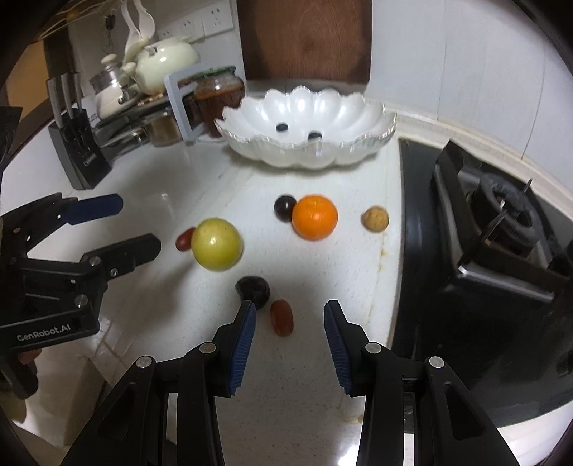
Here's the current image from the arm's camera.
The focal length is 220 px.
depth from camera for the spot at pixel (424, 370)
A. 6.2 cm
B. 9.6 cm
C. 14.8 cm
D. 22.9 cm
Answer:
A.
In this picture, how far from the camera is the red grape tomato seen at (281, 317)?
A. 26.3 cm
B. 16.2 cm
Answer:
B.
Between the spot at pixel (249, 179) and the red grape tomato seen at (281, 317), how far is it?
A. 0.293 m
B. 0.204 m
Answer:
B.
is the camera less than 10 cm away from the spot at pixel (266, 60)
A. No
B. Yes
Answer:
A.
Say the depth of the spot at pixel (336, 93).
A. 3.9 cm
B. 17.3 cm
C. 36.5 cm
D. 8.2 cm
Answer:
C.
